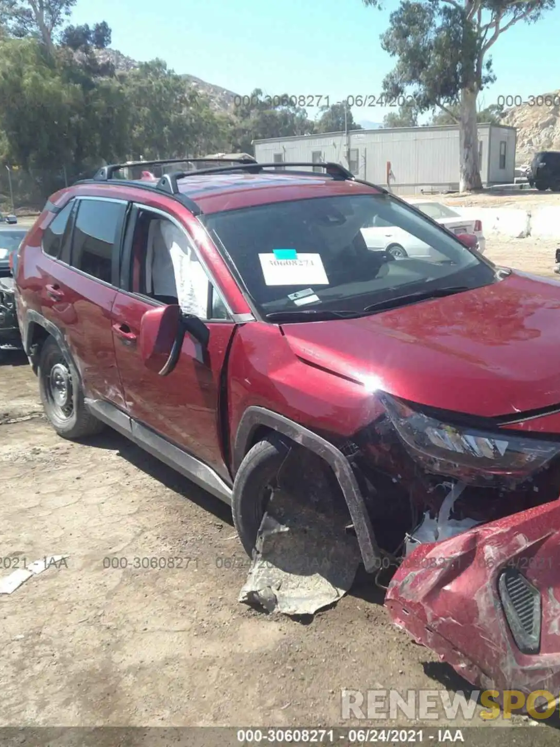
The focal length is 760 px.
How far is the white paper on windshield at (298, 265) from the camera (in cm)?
379.7
